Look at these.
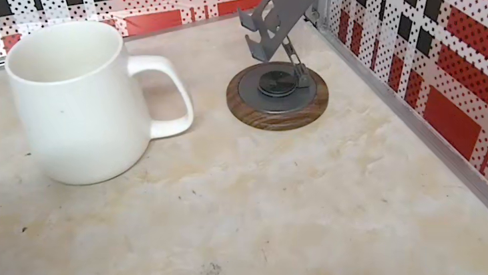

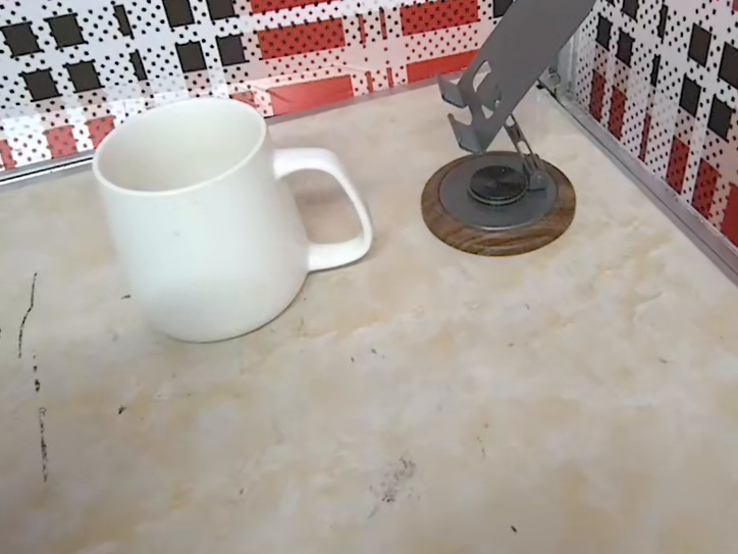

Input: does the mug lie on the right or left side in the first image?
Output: left
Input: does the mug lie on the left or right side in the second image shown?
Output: left
